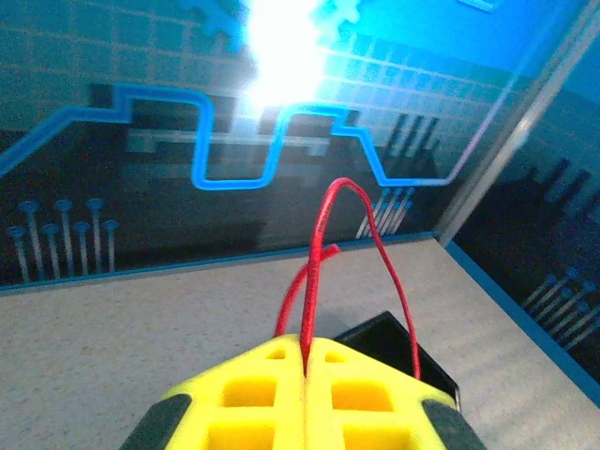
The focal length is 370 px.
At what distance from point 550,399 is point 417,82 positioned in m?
0.593

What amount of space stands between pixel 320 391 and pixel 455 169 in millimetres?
851

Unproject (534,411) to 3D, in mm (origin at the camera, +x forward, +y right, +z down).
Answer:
(596, 388, 308)

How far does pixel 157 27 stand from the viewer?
1.291 ft

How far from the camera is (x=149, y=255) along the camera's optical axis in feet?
1.951

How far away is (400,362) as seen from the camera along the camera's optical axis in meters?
0.550

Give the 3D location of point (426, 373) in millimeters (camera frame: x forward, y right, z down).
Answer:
(517, 180, 213)

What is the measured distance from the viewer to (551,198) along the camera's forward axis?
2.451 feet

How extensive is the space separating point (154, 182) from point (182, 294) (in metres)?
0.181

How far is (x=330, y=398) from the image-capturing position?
6.4 cm

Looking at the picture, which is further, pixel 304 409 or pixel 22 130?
pixel 22 130

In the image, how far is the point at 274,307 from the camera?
1.991ft

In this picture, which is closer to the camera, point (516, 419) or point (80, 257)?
point (80, 257)

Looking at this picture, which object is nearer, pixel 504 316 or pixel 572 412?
pixel 572 412

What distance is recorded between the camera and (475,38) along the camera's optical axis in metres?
0.603

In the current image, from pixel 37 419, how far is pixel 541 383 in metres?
0.767

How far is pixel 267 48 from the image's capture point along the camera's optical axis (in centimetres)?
46.2

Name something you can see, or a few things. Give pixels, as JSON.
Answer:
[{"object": "red cable", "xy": [315, 272]}]
